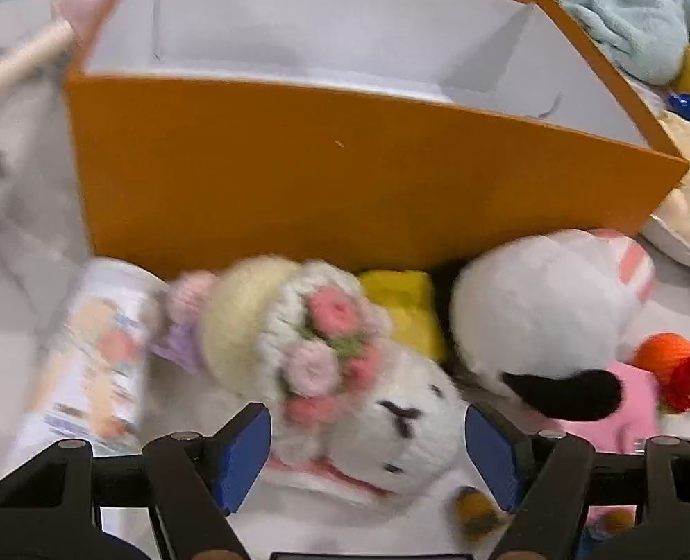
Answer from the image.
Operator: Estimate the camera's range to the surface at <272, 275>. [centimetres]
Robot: The depth is 17.3 centimetres.
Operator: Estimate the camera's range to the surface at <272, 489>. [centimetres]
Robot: The depth is 20.3 centimetres.
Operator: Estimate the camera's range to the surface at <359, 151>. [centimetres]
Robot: The depth is 19.7 centimetres.
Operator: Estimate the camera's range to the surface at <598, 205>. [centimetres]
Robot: The depth is 24.2 centimetres.
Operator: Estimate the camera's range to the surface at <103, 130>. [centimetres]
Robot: The depth is 17.0 centimetres.
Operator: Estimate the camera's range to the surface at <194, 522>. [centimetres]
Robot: The depth is 6.9 centimetres.
